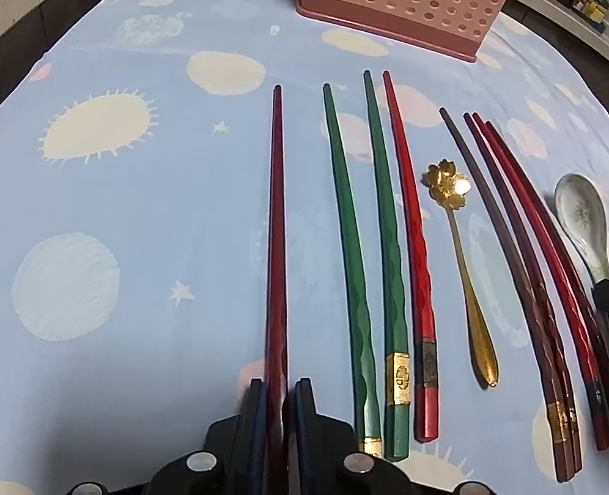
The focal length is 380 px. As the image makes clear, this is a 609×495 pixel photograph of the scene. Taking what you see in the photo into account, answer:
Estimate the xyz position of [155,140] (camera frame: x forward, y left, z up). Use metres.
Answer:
(0.172, 0.073, 0.055)

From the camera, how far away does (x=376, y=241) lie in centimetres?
16.5

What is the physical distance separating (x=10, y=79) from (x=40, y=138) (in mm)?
142

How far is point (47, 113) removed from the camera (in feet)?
0.566

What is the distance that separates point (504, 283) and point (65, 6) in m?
0.461

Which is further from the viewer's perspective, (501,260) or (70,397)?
(501,260)

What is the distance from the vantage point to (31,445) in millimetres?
90

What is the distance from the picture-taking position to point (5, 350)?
10.5cm

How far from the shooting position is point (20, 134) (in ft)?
0.529

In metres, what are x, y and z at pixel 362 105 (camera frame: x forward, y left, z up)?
(0.221, -0.036, 0.089)

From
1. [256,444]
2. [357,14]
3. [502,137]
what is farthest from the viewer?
[357,14]

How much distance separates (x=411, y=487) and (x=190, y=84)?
8.67 inches

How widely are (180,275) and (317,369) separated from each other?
0.062 m

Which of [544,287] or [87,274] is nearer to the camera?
[87,274]

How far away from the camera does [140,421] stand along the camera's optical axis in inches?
4.15

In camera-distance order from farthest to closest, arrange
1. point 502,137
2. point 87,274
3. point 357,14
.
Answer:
1. point 357,14
2. point 502,137
3. point 87,274

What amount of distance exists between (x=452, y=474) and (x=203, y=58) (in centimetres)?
26.3

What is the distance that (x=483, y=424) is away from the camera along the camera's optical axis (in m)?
0.128

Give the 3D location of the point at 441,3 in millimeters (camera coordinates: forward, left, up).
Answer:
(271, -124, 222)

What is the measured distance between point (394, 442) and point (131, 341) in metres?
0.100

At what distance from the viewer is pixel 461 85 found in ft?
0.909

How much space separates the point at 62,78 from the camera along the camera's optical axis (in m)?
0.191

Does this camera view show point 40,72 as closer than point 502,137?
Yes
